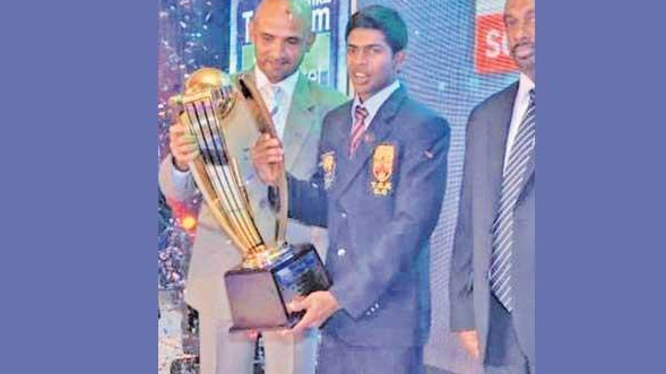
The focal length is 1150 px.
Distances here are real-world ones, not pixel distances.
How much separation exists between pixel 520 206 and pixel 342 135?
594mm

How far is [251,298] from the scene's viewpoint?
3503mm

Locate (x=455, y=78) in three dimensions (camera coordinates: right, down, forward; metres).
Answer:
(0.35, -0.31, 3.31)

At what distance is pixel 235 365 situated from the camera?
3646 mm

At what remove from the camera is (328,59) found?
3511 mm

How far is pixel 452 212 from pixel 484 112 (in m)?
0.31

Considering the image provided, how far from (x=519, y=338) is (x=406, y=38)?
0.93m

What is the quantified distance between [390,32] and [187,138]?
0.74 metres

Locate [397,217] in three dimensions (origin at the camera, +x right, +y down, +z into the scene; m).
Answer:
(0.19, 0.09, 3.35)

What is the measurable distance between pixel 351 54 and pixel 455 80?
34cm

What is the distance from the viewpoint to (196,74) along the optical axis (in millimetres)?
3689

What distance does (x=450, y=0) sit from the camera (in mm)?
3307

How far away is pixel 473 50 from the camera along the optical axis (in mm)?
3276

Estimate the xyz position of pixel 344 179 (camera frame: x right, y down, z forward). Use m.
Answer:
(0.03, -0.02, 3.44)

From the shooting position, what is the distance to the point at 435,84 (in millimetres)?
3339

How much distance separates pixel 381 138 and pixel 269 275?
529 mm

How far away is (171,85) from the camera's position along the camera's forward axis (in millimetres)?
3745

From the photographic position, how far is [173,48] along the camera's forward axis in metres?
3.74
